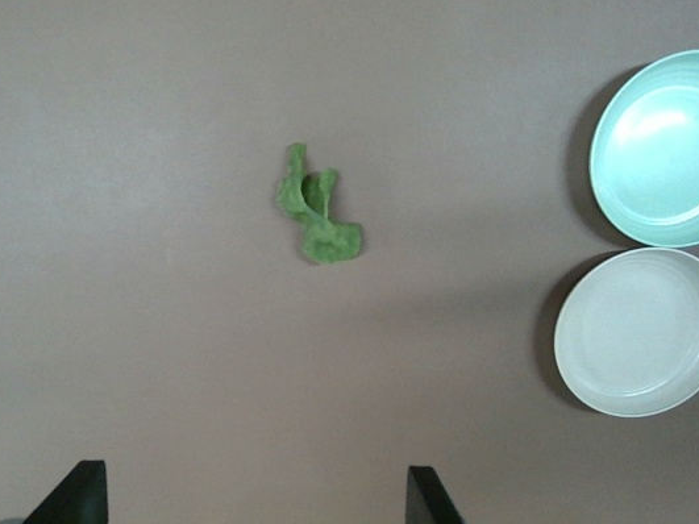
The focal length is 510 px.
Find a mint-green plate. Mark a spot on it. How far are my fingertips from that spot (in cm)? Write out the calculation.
Where the fingertips would meet: at (257, 490), depth: about 16.4 cm
Mint-green plate: at (649, 141), depth: about 54.1 cm
Forward = object depth - fingertip depth = 54.1 - 16.4 = 37.7 cm
Right of the fingertips: about 39.6 cm
Down from the fingertips: about -23.0 cm
Total distance = sqrt(forward^2 + right^2 + down^2) = sqrt(37.7^2 + 39.6^2 + (-23.0)^2) = 59.3 cm
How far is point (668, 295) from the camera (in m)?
0.57
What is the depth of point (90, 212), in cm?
56.2
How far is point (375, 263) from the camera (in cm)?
57.5
